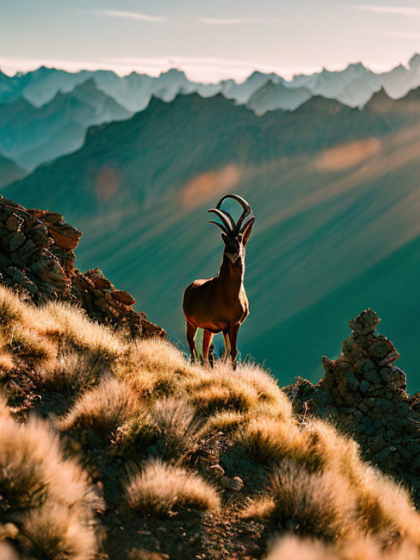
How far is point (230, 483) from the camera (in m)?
4.875
